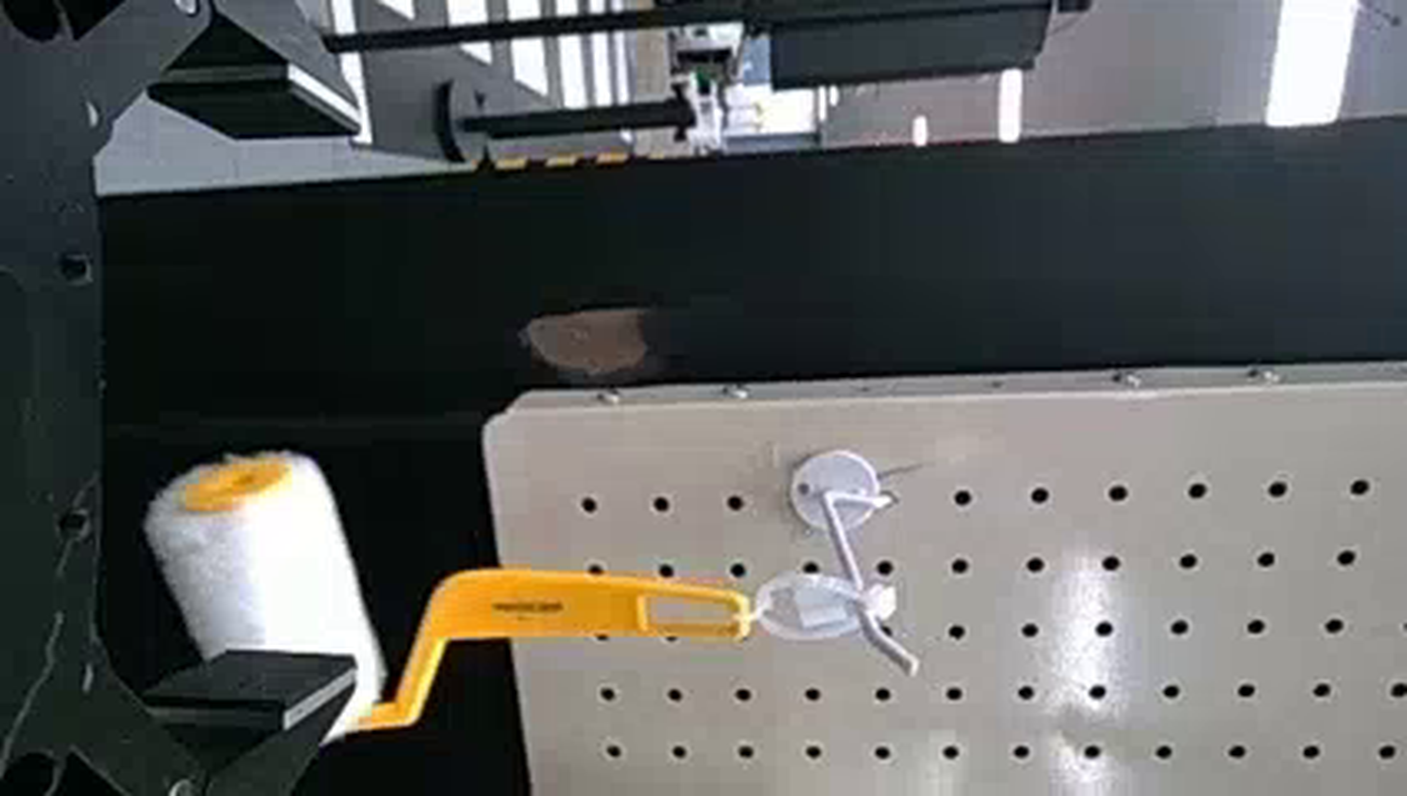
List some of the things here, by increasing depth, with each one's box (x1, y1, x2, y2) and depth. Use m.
- yellow paint roller: [146, 454, 750, 736], 0.185 m
- white hook: [790, 451, 919, 677], 0.272 m
- beige metal pegboard: [484, 365, 1407, 796], 0.279 m

